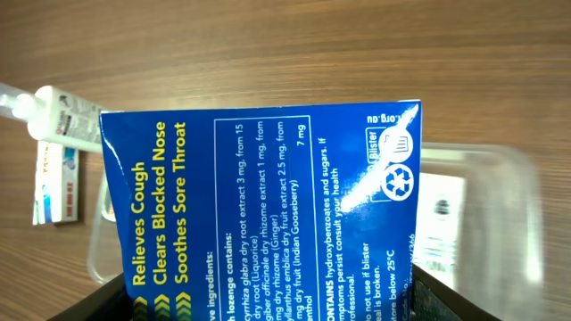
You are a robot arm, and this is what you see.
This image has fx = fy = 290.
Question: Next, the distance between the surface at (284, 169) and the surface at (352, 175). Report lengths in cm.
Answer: 1.6 centimetres.

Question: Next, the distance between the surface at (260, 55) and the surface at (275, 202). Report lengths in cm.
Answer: 31.3 centimetres.

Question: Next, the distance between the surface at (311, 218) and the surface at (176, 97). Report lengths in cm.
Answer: 35.1 centimetres.

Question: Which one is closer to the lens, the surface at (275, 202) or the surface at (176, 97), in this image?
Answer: The surface at (275, 202).

